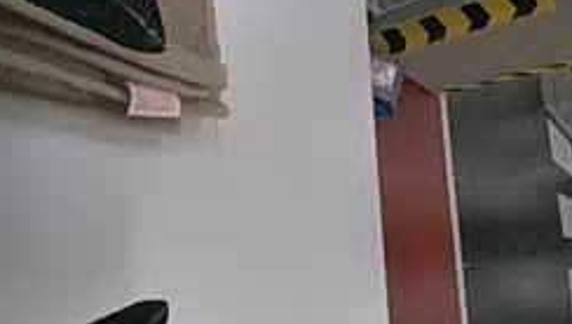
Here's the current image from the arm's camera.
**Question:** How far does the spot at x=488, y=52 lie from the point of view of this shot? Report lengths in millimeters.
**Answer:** About 2286mm.

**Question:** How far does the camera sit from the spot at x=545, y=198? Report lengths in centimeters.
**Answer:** About 505.6cm.

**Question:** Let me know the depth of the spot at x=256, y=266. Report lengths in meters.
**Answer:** About 0.332m.

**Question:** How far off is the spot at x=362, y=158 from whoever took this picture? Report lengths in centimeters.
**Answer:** About 45.1cm.

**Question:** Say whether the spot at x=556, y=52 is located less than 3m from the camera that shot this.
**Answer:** Yes.

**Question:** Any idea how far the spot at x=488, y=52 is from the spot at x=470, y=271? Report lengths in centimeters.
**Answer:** About 139.8cm.

